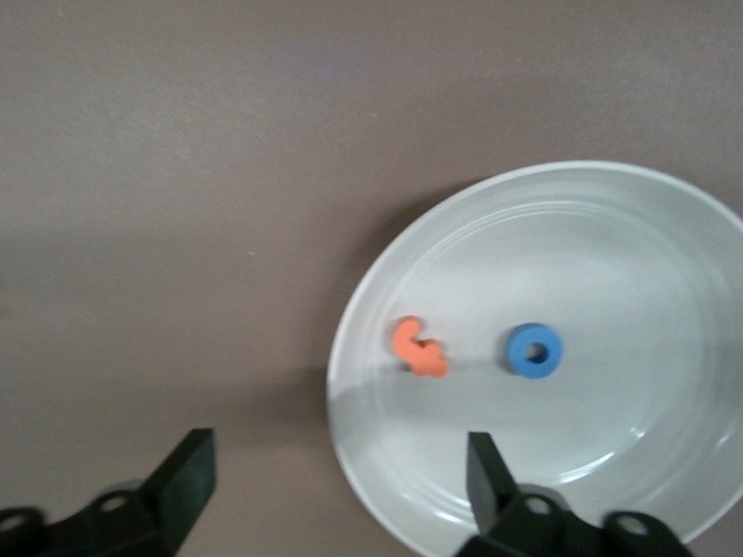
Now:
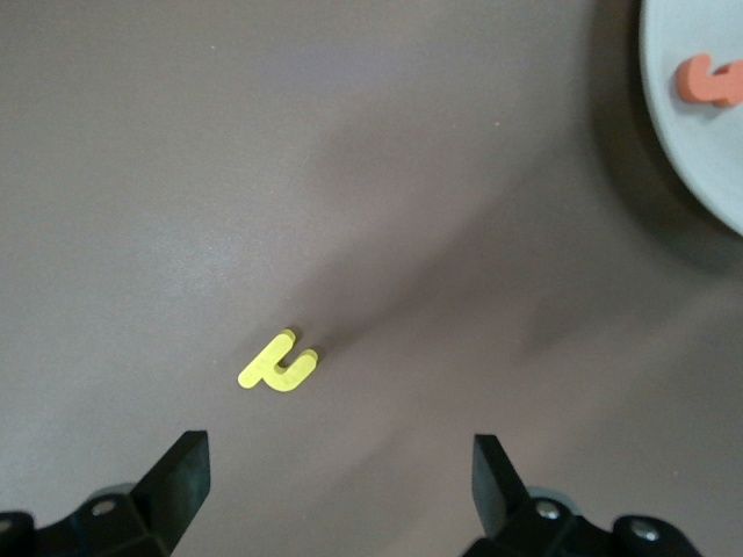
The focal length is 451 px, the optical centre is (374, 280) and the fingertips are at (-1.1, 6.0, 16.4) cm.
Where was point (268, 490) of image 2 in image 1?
out of view
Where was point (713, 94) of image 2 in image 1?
[405, 356]
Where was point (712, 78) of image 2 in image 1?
[411, 344]
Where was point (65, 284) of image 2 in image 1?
out of view
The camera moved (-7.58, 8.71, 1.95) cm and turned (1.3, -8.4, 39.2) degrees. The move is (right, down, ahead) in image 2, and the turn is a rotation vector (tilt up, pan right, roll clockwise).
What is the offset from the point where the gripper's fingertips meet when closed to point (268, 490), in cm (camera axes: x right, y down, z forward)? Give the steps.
In image 1: out of view, so can't triangulate
Depth ≈ 23.1 cm
Right of the camera ≈ -5.5 cm
Down from the camera ≈ 10.9 cm
Offset = (right, down, depth) − fingertips = (-5.5, 10.9, 23.1) − (-1.1, 6.0, 16.4) = (-4.4, 4.9, 6.7) cm
If I closed now, would that point be between the fingertips? no
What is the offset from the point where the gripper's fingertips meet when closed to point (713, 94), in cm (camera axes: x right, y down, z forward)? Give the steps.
In image 1: (405, 356)
Lens distortion: small
Corrected for the turn = (405, 356) rotated by (-1.3, 8.4, -39.2) degrees = (514, 308)
Parallax in y = 308 − 94 = 214 px
Pixels from centre = 308 − 280 = 28 px
Depth = (focal length × move down − pixels from centre × move ahead) ÷ parallax = (451 × 8.71 − 28 × 1.95) ÷ 214 = (3928.21 − 54.6) ÷ 214 = 3873.61 ÷ 214 = 18.1 cm
Right of the camera ≈ 13.8 cm
Down from the camera ≈ -7.6 cm
Offset = (right, down, depth) − fingertips = (13.8, -7.6, 18.1) − (-1.1, 6.0, 16.4) = (14.9, -13.6, 1.7) cm
If I closed now, would that point be between the fingertips? no
